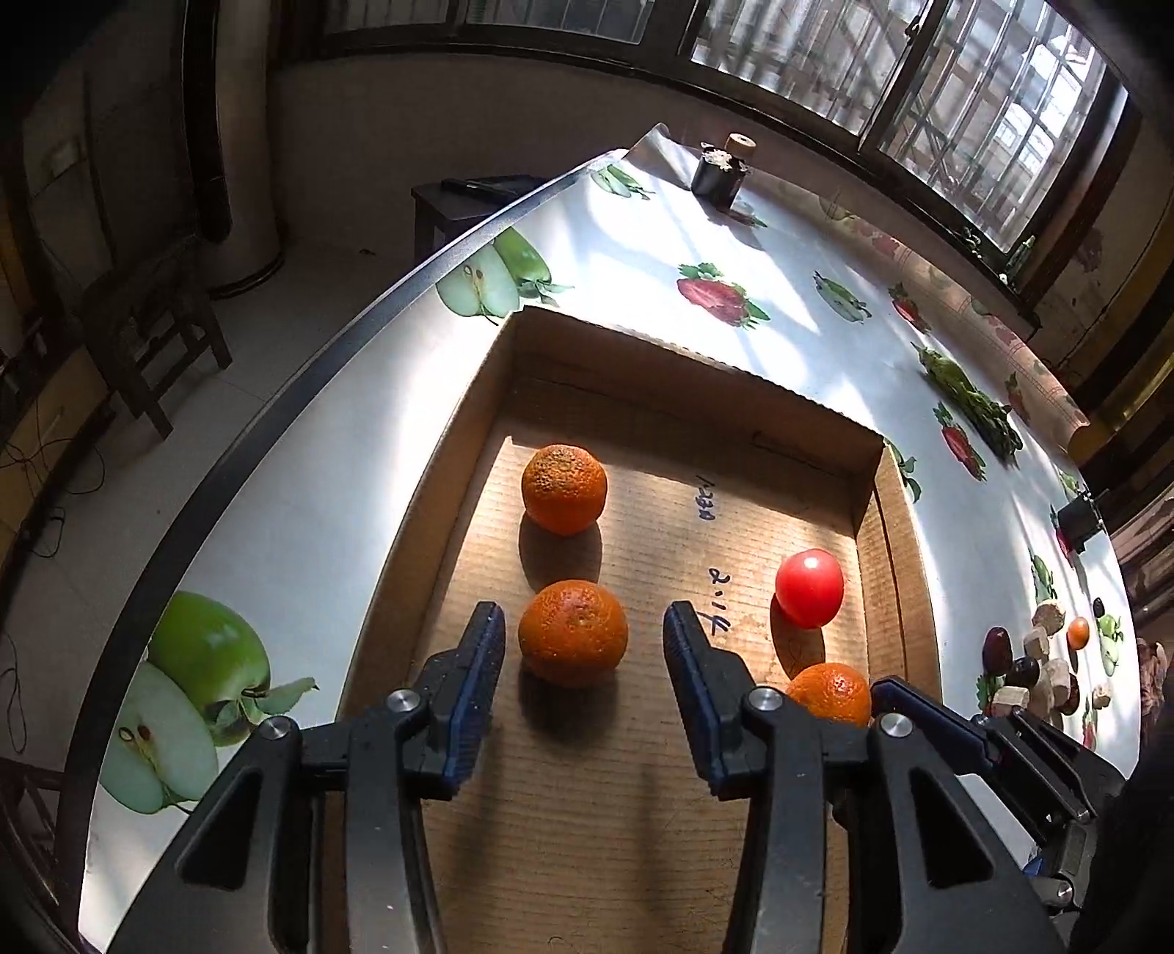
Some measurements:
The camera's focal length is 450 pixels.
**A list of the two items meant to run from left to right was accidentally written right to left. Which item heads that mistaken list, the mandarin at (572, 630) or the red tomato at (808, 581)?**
the red tomato

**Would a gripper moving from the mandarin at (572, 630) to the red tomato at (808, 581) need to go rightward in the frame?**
yes

